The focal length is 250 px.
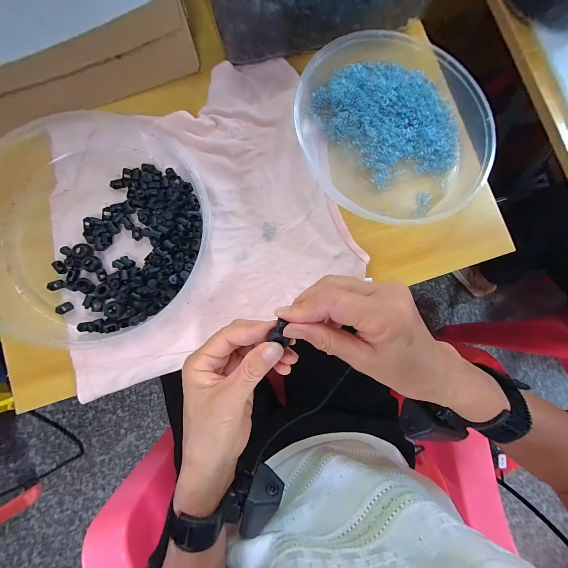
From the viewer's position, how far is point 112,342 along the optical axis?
0.270 metres

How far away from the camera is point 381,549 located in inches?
7.71

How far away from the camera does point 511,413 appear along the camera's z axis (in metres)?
0.192

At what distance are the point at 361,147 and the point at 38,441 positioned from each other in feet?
3.566

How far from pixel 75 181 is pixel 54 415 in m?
0.788

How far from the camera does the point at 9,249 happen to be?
26.8 cm

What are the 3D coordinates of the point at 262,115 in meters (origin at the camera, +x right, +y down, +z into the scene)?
(-0.026, -0.205, 0.305)

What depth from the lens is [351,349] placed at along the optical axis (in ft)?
0.569

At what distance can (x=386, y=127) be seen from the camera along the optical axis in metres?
0.303

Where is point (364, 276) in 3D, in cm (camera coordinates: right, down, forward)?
(9.3, -0.9, 28.8)

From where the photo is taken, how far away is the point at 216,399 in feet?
0.620

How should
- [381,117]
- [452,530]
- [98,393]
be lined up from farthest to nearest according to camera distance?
[381,117], [98,393], [452,530]

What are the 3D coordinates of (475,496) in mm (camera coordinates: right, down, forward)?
(242, 269, 316)

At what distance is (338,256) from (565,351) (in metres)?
0.627

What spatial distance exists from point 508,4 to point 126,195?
0.650 meters

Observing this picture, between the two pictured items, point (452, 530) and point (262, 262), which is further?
point (262, 262)

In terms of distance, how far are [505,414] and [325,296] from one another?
0.562 feet

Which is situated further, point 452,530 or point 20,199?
point 20,199

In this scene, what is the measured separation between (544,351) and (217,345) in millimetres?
772

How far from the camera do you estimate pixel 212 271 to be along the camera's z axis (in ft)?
0.939

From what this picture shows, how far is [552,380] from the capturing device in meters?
0.849

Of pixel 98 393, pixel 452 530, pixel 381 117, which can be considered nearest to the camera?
pixel 452 530

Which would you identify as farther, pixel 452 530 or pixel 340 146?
pixel 340 146
